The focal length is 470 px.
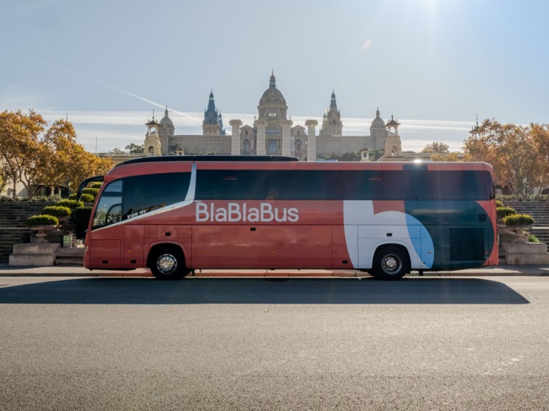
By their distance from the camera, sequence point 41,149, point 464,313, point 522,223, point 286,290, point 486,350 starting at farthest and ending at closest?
1. point 41,149
2. point 522,223
3. point 286,290
4. point 464,313
5. point 486,350

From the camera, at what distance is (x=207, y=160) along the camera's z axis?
13319 mm

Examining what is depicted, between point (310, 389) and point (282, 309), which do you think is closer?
point (310, 389)

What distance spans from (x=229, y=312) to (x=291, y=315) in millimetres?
1107

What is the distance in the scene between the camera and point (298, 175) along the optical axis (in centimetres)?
1312

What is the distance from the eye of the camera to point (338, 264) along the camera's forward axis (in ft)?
42.3

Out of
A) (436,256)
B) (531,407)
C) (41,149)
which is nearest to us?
(531,407)

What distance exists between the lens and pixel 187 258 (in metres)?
12.9

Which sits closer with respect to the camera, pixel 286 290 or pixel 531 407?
pixel 531 407

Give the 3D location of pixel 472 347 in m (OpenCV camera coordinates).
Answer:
(2.45, 1.76, 5.75)

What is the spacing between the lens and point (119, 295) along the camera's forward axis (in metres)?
10.0

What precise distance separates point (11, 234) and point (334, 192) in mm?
15440

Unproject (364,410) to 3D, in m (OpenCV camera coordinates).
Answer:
(0.75, 1.71, 3.88)

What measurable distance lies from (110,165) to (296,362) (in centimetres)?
5945

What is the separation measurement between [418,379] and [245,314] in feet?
12.4

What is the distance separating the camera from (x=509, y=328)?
677 cm

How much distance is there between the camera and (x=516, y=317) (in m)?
7.52

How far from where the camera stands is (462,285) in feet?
38.7

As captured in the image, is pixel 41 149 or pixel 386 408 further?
pixel 41 149

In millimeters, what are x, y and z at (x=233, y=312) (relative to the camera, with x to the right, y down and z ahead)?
(-697, 1834, 8030)

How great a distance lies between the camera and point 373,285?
38.3ft

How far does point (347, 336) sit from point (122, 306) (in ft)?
14.4

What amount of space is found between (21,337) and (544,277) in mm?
13635
